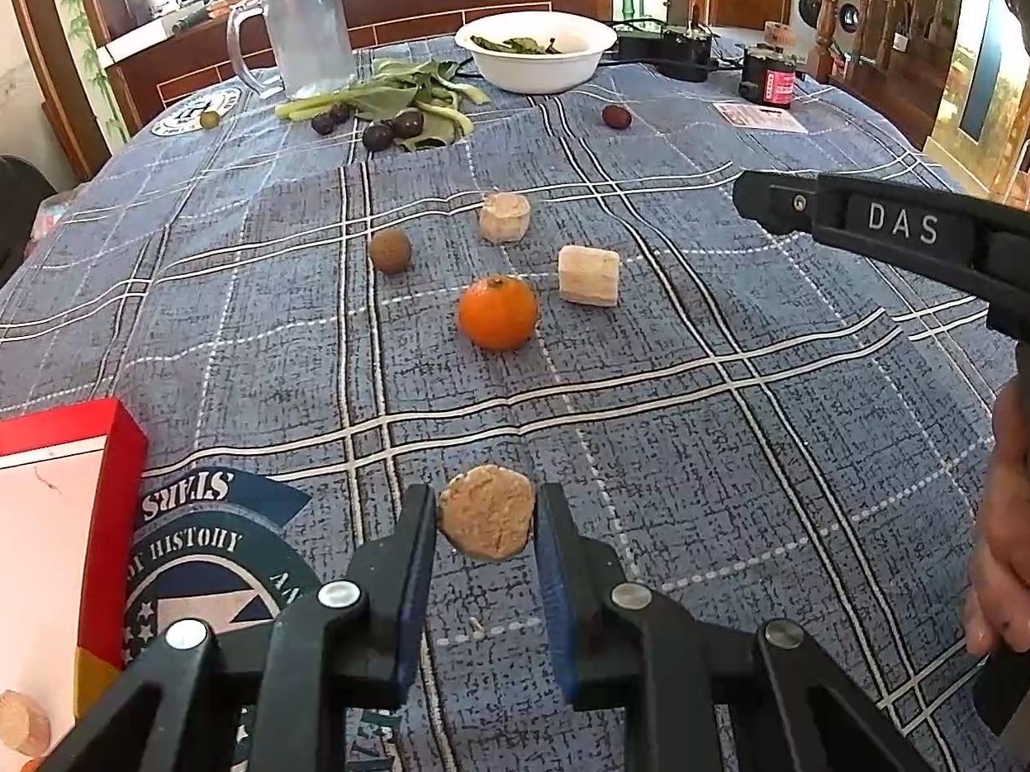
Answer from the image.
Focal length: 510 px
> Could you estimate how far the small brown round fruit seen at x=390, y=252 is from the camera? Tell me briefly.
Approximately 9.8 in.
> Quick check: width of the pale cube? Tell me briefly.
1.1 in or so.
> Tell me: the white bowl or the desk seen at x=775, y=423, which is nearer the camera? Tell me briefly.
The desk is nearer.
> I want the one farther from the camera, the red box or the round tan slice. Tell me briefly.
The red box sits farther back.
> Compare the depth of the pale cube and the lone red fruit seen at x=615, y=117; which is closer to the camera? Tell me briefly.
The pale cube is in front.
